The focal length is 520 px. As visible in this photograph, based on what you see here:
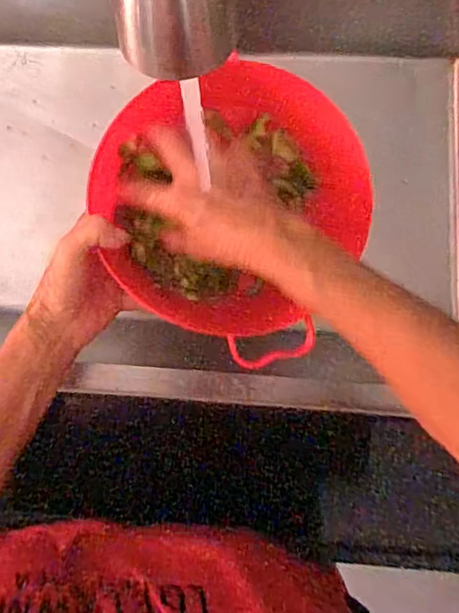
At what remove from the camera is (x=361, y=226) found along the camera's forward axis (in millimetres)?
414

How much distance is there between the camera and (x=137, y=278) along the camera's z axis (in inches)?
17.03

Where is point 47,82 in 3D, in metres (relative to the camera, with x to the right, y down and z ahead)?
(-0.232, -0.284, 0.596)

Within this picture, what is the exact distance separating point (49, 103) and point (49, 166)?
0.080 metres

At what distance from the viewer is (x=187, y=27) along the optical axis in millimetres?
187

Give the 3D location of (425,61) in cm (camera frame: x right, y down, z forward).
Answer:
(23.9, -30.3, 61.1)

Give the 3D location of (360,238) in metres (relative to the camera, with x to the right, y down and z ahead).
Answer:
(0.099, -0.059, 0.415)

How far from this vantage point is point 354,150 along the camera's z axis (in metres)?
0.407

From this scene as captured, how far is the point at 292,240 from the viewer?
0.354m

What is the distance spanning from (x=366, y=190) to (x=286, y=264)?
10.9 cm

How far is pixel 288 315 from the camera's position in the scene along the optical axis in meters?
0.439

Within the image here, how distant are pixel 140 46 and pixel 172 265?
270 millimetres

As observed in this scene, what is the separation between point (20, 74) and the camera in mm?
591

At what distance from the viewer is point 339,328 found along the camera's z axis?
0.353 meters

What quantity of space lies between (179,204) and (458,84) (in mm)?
422

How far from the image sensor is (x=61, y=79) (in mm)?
594

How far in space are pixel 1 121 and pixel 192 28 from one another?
51.5cm
